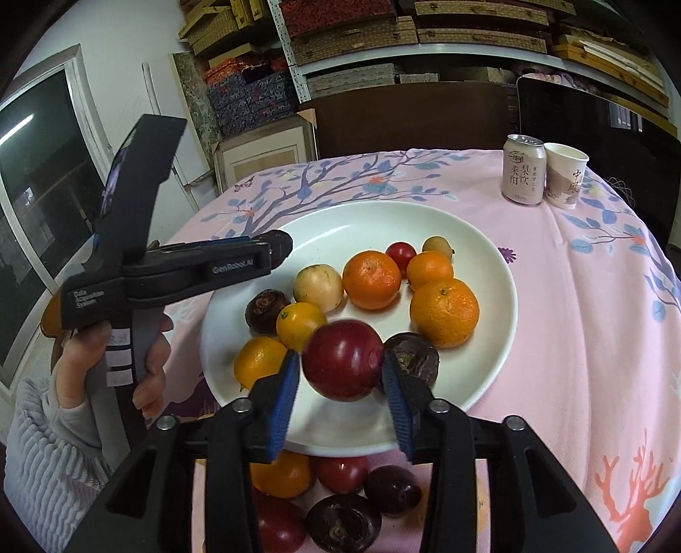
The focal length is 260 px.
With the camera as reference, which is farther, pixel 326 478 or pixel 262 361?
pixel 262 361

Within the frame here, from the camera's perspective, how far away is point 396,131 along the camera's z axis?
3.010ft

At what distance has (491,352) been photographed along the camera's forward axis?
0.137 meters

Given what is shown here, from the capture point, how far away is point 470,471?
0.156ft

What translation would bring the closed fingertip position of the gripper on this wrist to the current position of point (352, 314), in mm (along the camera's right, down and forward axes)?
(7, -17, 84)

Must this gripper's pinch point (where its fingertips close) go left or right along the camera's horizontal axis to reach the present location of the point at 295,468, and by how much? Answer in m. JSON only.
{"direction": "left", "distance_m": 0.026}

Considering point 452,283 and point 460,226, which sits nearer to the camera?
point 452,283

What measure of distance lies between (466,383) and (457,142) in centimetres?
104.7

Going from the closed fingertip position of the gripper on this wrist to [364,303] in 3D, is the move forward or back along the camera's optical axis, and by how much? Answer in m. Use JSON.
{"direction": "forward", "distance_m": 0.069}

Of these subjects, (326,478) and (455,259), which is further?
(455,259)

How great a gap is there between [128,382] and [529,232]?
38.8cm

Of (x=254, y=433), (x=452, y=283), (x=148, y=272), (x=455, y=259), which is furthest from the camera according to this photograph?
(x=455, y=259)

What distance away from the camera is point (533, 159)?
0.770ft

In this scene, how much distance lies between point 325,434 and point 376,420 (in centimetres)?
3.2

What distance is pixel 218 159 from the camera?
47.92 inches

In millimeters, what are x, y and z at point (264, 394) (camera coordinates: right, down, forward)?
(-28, 37, 85)

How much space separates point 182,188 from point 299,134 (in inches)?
27.65

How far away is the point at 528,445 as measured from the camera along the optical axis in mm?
51

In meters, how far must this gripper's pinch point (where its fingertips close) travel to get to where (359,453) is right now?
0.047

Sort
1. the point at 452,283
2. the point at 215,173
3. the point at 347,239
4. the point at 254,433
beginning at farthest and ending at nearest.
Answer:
the point at 215,173
the point at 347,239
the point at 452,283
the point at 254,433

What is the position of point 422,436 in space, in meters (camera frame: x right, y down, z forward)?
(0.024, 0.044, 0.068)

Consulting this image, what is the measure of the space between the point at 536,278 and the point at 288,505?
26.7cm

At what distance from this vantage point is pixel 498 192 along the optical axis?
318mm

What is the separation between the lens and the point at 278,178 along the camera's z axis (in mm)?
525

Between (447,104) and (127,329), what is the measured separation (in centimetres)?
112.7

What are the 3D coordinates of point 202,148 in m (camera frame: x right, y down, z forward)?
(-0.803, -0.820, 1.190)

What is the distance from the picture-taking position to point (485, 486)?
0.341ft
